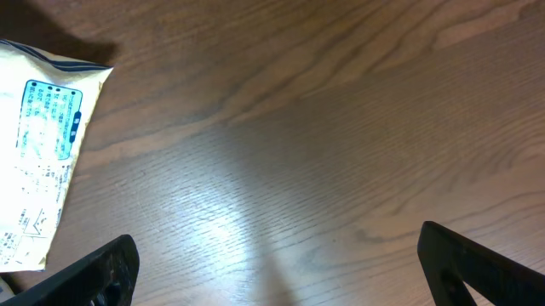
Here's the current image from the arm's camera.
> What's the depth to the spot at <180, 142>? Use a full sentence.
The camera depth at the spot at <180, 142> is 26.4 cm.
> What's the depth to the spot at <228, 87>? Use a full sentence.
The camera depth at the spot at <228, 87> is 25.6 cm.
> What's the depth to the spot at <389, 20>? Use a full sentence.
The camera depth at the spot at <389, 20> is 26.3 cm.
> What's the depth to the spot at <421, 116>? Use a full sentence.
The camera depth at the spot at <421, 116> is 30.3 cm.
> What's the depth to the spot at <429, 189>? Use a full sentence.
The camera depth at the spot at <429, 189> is 33.8 cm.
